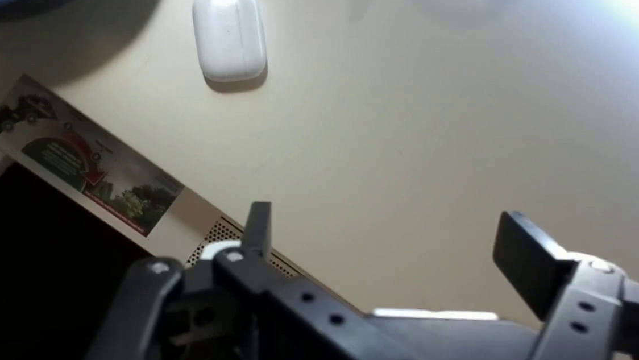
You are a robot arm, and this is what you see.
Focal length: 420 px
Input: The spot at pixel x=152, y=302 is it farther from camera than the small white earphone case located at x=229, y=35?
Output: no
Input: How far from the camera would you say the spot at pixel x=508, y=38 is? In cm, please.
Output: 37.2 centimetres
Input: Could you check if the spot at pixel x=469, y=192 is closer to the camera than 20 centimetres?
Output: no
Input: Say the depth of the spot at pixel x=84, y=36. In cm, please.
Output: 32.9 centimetres
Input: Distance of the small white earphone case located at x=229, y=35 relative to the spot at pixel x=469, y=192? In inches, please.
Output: 9.7 inches
